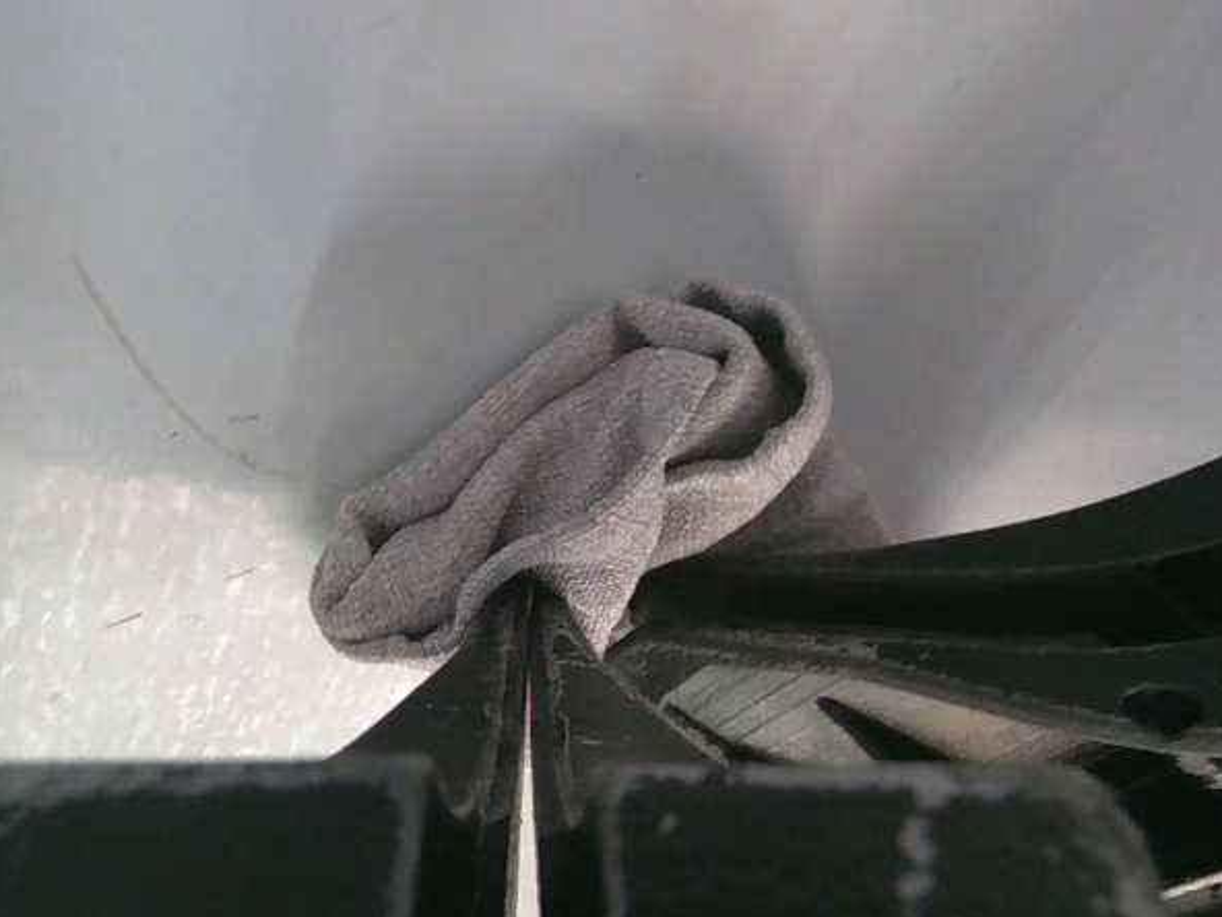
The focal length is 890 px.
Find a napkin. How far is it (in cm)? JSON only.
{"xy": [591, 465], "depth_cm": 12.7}
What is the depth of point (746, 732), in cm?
15.7
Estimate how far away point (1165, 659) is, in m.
0.126
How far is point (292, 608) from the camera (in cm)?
14.7
